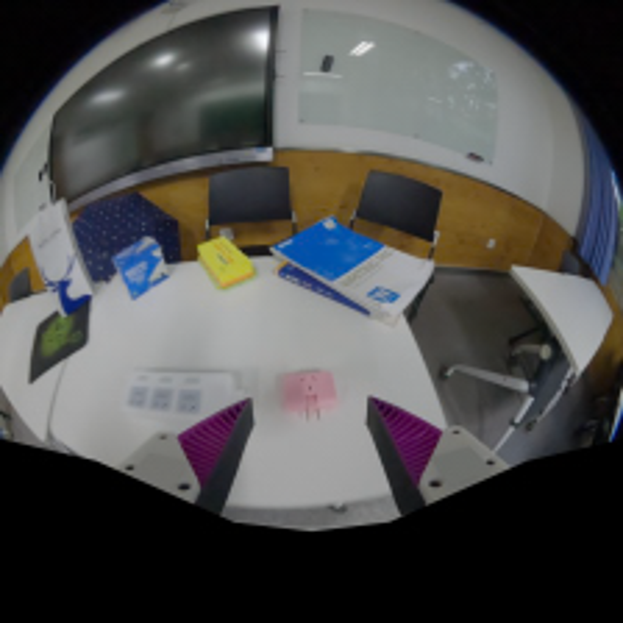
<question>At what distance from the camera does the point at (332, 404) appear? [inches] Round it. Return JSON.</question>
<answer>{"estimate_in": 12}</answer>
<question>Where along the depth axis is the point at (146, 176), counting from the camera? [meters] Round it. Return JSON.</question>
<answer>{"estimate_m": 1.01}</answer>
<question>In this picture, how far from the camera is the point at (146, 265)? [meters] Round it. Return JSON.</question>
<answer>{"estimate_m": 0.43}</answer>
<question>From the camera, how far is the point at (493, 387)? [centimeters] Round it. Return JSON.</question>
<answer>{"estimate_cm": 115}</answer>
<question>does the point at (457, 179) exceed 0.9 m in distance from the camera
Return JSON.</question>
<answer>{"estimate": true}</answer>
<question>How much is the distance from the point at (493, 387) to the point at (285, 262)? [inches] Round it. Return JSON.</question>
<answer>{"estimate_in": 58}</answer>
